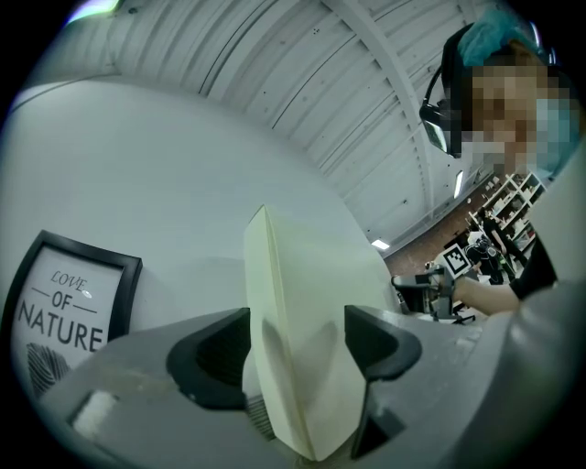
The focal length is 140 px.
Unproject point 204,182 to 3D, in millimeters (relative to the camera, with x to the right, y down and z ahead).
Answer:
(-191, -114, 243)

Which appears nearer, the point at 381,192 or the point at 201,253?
the point at 201,253

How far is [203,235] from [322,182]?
2.603 ft

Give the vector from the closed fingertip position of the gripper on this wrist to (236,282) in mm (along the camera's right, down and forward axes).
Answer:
(-92, 9, 69)

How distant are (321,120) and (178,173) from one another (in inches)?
57.50

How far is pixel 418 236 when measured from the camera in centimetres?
406.8

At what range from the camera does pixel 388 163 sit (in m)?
1.711

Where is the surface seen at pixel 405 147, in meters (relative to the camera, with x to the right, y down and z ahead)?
(1.596, -1.335, 1.517)

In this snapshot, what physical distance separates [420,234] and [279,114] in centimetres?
543.0

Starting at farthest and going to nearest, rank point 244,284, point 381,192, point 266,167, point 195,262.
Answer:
point 381,192 > point 266,167 > point 244,284 > point 195,262

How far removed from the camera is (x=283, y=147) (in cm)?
83.3

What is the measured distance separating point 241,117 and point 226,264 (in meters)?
1.064

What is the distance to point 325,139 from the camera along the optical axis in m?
1.292

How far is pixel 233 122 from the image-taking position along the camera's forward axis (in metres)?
0.579

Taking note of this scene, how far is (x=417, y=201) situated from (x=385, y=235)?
57.69 inches

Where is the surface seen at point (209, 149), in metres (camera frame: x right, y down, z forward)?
(-0.251, -0.252, 0.315)

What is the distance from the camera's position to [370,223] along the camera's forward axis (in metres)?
3.007

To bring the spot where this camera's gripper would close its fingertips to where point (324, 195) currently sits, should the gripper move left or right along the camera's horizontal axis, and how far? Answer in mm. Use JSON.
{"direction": "right", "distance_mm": 133}

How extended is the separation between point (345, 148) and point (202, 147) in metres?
1.619

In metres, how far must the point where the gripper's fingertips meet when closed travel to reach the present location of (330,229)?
0.402

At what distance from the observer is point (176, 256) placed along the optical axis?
14.2 centimetres

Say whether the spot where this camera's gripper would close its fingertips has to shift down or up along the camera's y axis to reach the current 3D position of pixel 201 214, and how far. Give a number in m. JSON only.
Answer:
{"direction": "up", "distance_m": 0.092}

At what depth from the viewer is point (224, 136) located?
424mm

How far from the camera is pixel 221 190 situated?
10.29 inches

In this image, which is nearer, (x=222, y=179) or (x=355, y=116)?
(x=222, y=179)

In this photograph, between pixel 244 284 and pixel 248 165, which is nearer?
pixel 244 284

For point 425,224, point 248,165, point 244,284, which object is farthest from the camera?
point 425,224
